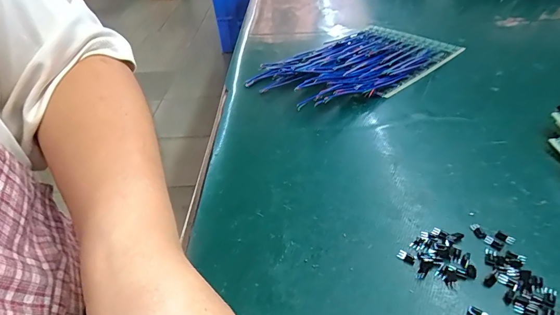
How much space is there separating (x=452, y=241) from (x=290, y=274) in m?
0.117

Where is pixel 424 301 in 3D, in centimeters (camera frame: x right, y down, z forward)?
(9.1, 9.1, 22.6)

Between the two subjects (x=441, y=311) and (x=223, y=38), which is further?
(x=223, y=38)

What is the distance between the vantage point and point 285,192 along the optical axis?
12.21 inches

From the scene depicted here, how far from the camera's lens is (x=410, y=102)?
0.419 meters

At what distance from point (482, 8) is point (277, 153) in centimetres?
70.3

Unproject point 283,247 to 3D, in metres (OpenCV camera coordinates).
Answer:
(0.003, 0.067, 0.265)

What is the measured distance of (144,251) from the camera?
151 millimetres

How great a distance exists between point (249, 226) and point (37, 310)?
0.462 ft

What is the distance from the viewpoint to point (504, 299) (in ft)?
0.734

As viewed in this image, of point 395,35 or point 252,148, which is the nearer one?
point 252,148

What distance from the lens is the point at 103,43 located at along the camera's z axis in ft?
0.862

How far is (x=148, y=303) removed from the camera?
13.3 centimetres

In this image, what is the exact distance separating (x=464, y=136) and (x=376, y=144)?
90 millimetres

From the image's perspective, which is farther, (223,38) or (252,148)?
(223,38)

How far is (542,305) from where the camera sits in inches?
8.56

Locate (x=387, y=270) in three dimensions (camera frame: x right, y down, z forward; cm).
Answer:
(7.4, 7.7, 24.7)

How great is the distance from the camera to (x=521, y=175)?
0.311 m

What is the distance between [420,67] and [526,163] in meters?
0.213

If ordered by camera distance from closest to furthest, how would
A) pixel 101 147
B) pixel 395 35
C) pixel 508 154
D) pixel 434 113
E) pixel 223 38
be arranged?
1. pixel 101 147
2. pixel 508 154
3. pixel 434 113
4. pixel 395 35
5. pixel 223 38

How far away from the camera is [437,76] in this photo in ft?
1.567

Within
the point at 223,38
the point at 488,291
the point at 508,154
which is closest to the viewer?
the point at 488,291

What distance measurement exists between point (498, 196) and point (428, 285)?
113 millimetres
